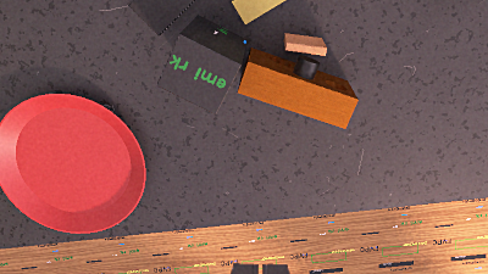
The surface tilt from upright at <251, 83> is 90 deg.
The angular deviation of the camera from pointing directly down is 22 deg.
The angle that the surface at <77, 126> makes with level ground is 0 deg.
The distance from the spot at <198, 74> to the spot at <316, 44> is 13 centimetres.
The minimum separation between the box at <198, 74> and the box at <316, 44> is 4 centimetres.
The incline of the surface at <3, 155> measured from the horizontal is 35 deg.
